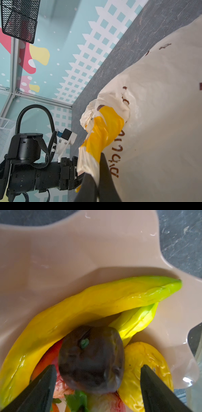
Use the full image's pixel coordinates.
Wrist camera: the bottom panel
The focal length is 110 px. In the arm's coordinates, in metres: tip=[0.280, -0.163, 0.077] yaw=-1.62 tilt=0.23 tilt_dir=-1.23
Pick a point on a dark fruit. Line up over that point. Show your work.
Dark fruit: pixel (91, 358)
Where the gripper would land: (95, 372)
Error right in the image ≈ -0.005 m
Error up in the image ≈ 0.018 m
Image right, in the arm's axes = (cos(yaw), sin(yaw)) = (cos(-1.62), sin(-1.62)) = (-0.049, -0.999)
Image up, in the arm's axes = (-sin(yaw), cos(yaw)) = (0.999, -0.049)
Move = error right * image right + error up * image up = -0.005 * (-0.049, -0.999) + 0.018 * (0.999, -0.049) = (0.018, 0.004) m
New position = tip + move = (0.280, -0.163) + (0.018, 0.004) = (0.298, -0.159) m
Distance to move = sqrt(0.018^2 + 0.004^2) = 0.018 m
Lined up to begin with (within 0.02 m)? 0.018 < 0.02, so yes
